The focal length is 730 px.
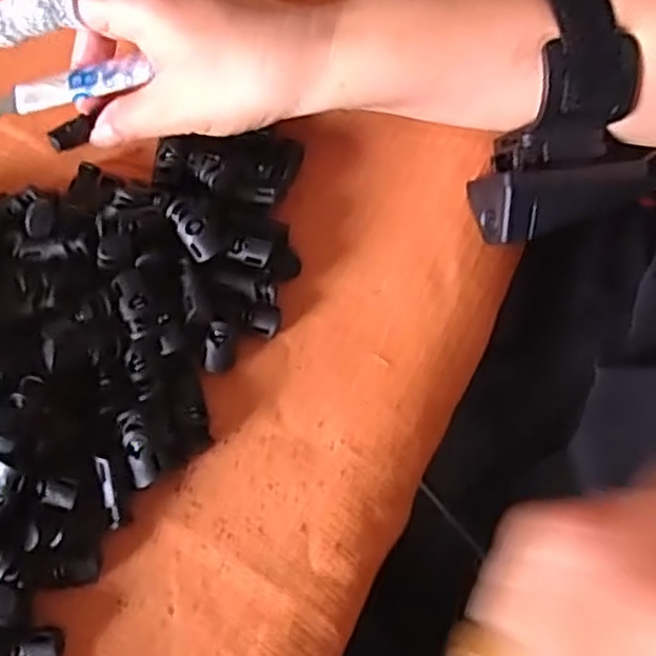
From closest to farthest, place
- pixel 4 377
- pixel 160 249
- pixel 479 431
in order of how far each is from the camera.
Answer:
pixel 4 377
pixel 160 249
pixel 479 431

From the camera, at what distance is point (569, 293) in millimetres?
356

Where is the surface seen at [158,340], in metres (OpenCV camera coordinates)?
(-0.064, 0.004, 0.274)

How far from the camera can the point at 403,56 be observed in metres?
0.264

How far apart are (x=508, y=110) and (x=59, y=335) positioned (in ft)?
0.644

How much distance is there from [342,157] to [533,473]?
17.4 centimetres

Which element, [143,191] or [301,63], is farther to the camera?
[143,191]

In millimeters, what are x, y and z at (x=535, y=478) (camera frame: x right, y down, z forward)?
(96, 69, 362)

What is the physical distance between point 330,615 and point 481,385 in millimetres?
138

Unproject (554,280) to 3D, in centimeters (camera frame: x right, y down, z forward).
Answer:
(10.7, -2.4, 35.5)

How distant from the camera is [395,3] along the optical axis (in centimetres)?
27.0

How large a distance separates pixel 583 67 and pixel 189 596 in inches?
9.41

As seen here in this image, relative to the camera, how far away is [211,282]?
0.923 ft

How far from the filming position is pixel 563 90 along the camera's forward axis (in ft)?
0.892

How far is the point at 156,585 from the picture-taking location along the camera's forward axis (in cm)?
26.7

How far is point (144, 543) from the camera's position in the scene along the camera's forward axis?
0.884 ft

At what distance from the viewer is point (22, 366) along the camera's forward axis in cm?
25.7

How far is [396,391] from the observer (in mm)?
298

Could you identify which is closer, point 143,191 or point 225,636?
point 225,636

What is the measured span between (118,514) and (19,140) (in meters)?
0.178

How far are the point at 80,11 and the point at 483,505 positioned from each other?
282mm

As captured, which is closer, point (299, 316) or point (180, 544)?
point (180, 544)

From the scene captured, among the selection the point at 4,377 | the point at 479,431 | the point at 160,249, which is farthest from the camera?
the point at 479,431
